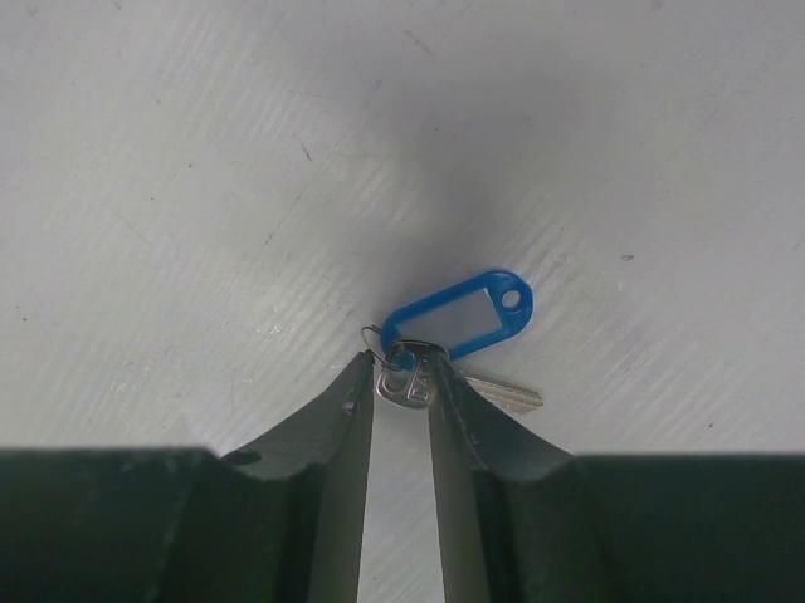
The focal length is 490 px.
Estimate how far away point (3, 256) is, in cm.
15.6
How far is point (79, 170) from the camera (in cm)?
14.8
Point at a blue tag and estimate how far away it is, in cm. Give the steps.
Location: (496, 295)
Opposite edges: (383, 352), (531, 291)
Size in the image = √((531 − 383)² + (352 − 291)²) = 160 px
Physical size ≈ 4.9 cm
Depth = focal length × physical size / size in the image = 490 × 4.9 / 160 = 15.0 cm
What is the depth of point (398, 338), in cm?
15.4
